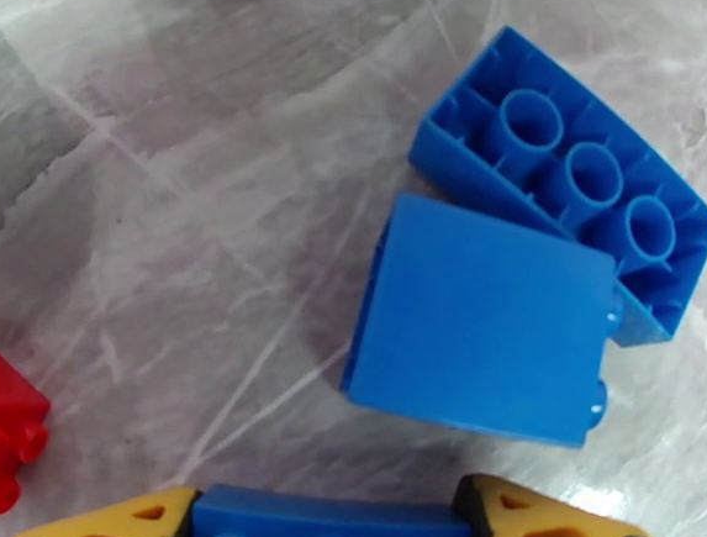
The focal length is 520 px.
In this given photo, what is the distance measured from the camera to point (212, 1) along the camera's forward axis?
118mm

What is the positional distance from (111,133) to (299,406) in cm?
7.5

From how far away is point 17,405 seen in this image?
0.265ft

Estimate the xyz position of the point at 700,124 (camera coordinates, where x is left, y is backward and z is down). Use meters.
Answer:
(-0.103, -0.122, -0.041)

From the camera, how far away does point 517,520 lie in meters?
0.07

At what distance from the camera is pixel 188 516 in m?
0.08

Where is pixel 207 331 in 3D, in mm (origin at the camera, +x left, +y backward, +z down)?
(29, -102, 13)

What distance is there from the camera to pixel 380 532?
0.241 feet

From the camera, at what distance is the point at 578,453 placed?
101 millimetres

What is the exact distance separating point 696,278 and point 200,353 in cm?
10.2

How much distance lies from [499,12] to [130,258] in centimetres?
11.1

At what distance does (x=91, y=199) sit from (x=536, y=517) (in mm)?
110

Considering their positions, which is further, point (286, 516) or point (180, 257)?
point (180, 257)

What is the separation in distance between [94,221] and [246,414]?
5.4 cm

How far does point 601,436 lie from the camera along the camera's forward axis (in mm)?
102

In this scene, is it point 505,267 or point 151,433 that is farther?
point 151,433

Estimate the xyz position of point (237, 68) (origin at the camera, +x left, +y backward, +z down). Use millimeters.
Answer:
(27, -115, -47)

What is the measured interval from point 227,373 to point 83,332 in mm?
33

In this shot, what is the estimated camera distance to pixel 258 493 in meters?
0.09

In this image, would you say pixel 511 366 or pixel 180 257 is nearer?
pixel 511 366

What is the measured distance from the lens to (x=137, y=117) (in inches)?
4.35
